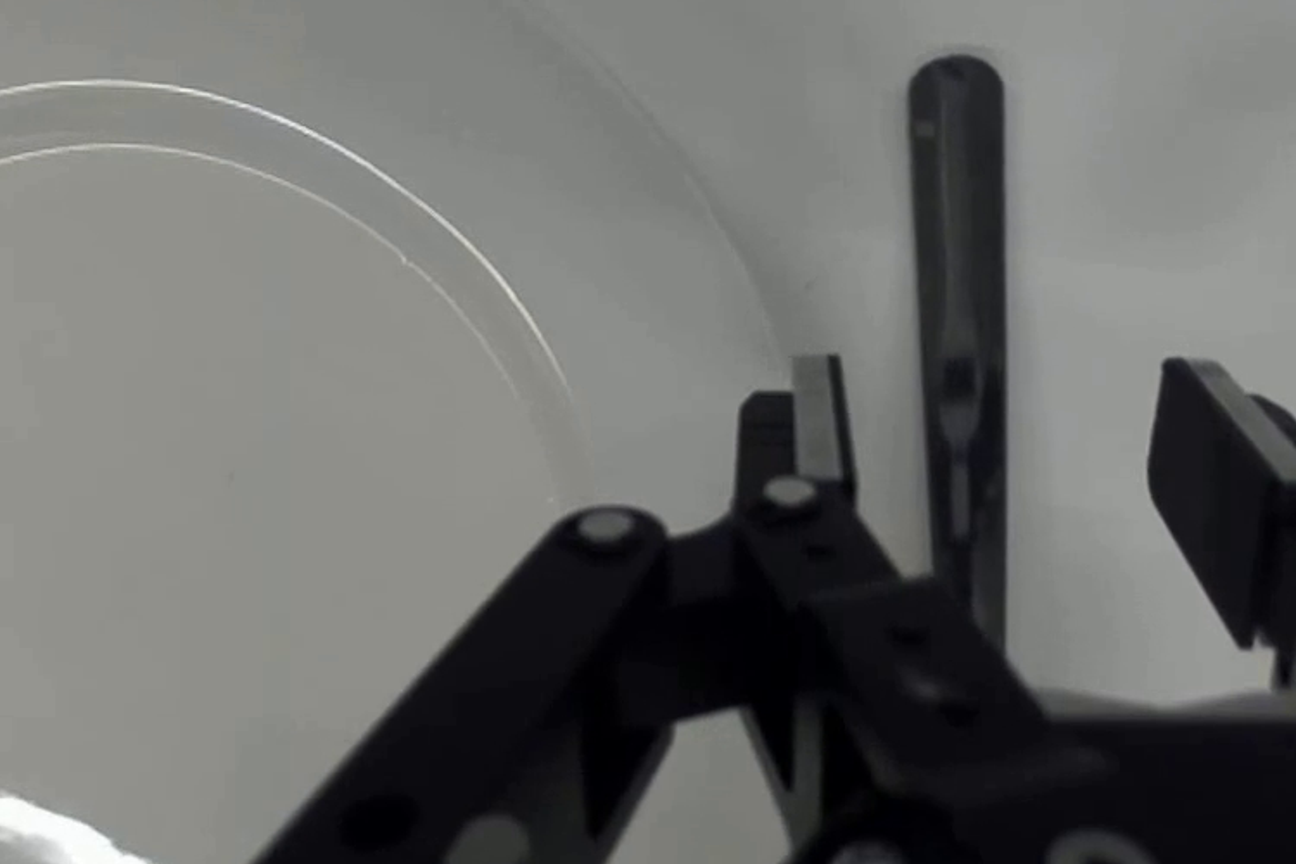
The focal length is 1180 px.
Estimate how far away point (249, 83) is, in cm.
20.4
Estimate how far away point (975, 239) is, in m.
0.199
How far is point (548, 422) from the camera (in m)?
0.202
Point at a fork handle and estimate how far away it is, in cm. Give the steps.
Pixel: (958, 203)
Edge pixels: (919, 352), (1005, 351)
Size in pixels = sqrt((1005 - 919)^2 + (352 - 351)^2) = 86 px
Actual size: about 1.4 cm
Distance from the camera = focal length * actual size / size in pixels = 1180 * 1.4 / 86 = 19.2 cm
